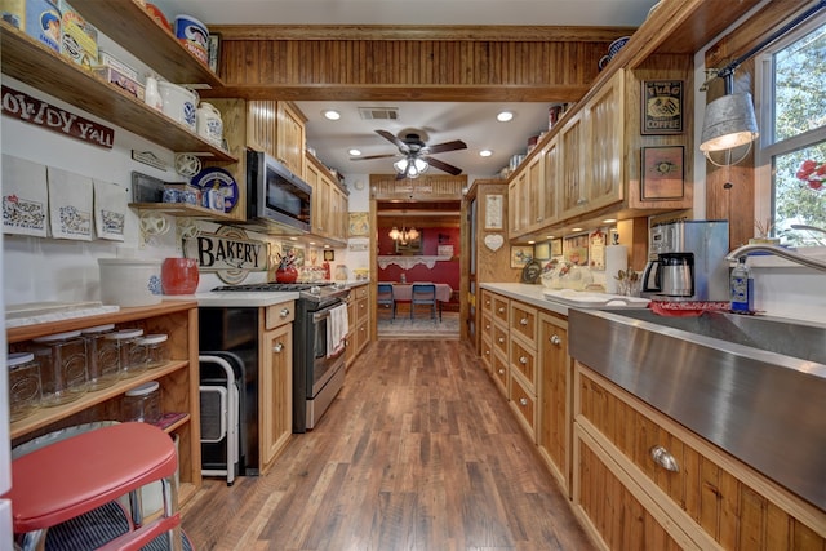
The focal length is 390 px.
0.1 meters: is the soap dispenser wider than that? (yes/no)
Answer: No
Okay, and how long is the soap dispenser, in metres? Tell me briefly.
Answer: 0.20 meters or so.
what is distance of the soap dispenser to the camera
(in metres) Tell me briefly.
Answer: The soap dispenser sits about 1.38 meters away.
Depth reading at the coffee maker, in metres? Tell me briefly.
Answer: Approximately 1.51 meters.
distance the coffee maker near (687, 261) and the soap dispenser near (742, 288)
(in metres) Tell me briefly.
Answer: Around 0.20 meters.
